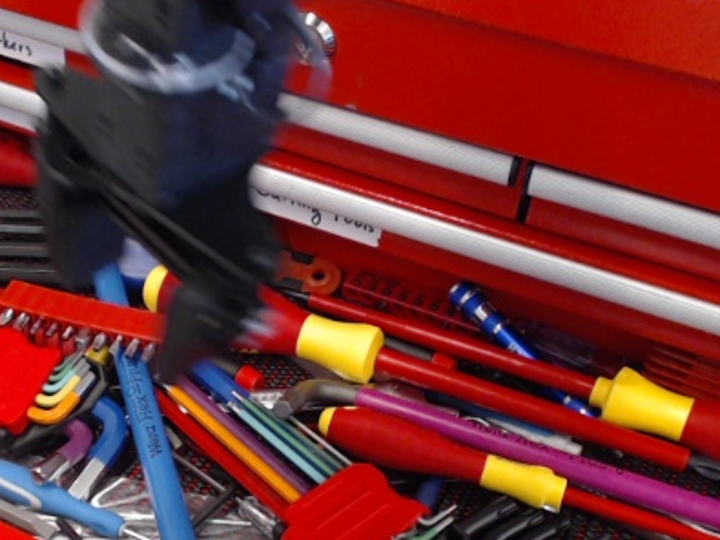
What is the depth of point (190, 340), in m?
0.30
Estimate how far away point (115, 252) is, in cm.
36.7
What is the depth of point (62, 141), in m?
0.32
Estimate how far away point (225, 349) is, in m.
0.34
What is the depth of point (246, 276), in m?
0.28
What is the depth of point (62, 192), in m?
0.33
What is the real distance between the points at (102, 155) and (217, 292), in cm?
4.8
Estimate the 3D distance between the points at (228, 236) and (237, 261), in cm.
0.9
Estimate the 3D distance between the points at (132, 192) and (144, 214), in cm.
0.7
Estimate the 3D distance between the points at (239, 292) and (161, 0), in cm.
8.2
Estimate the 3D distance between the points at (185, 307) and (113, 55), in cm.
7.0
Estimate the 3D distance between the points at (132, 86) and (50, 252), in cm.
10.1
